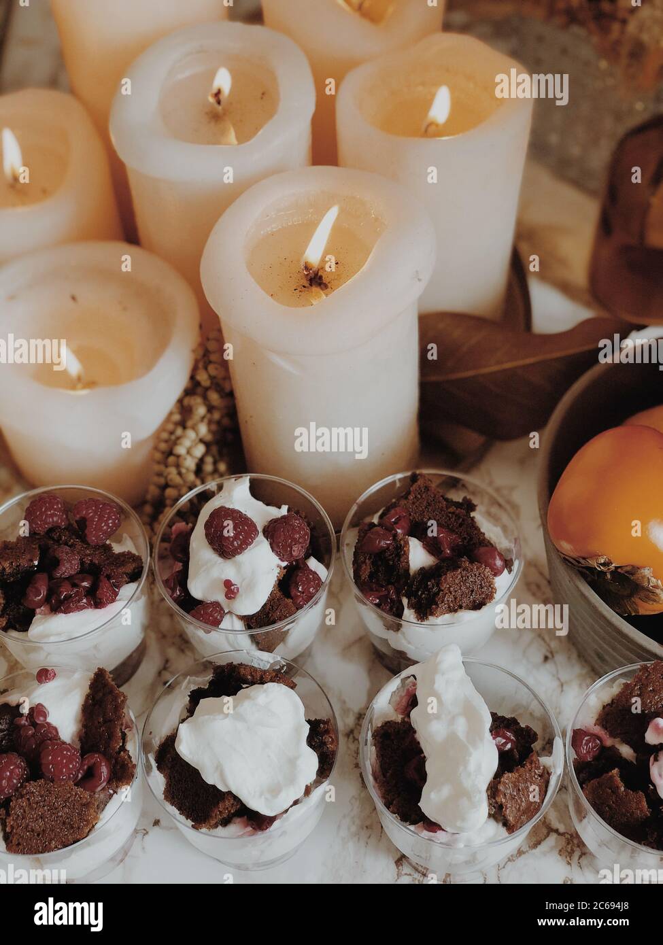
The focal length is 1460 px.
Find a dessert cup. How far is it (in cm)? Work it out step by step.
Pixel: (450, 844)
Endpoints: (422, 867), (522, 680)
Apparent size = sqrt((522 - 422)^2 + (867 - 680)^2) = 212 px
True size ≈ 7.7 cm
Depth = focal length * true size / apparent size = 1460 * 7.7 / 212 = 53.0 cm
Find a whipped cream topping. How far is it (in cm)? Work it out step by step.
Pixel: (453, 744)
Endpoints: (444, 647), (462, 833)
Apparent size = sqrt((462 - 444)^2 + (833 - 647)^2) = 187 px
True size ≈ 6.6 cm
Depth = focal length * true size / apparent size = 1460 * 6.6 / 187 = 51.5 cm
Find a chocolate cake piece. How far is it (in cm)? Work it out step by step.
Pixel: (107, 727)
Endpoints: (96, 671), (118, 788)
Apparent size = sqrt((118 - 96)^2 + (788 - 671)^2) = 119 px
True size ≈ 4.3 cm
Depth = focal length * true size / apparent size = 1460 * 4.3 / 119 = 52.8 cm
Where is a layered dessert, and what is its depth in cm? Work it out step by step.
Pixel: (453, 758)
Endpoints: (391, 682), (515, 830)
Apparent size = sqrt((515 - 391)^2 + (830 - 682)^2) = 193 px
True size ≈ 6.9 cm
Depth = focal length * true size / apparent size = 1460 * 6.9 / 193 = 52.2 cm
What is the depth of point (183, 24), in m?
0.62
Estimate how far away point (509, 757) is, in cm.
52.6
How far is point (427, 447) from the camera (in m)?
0.66
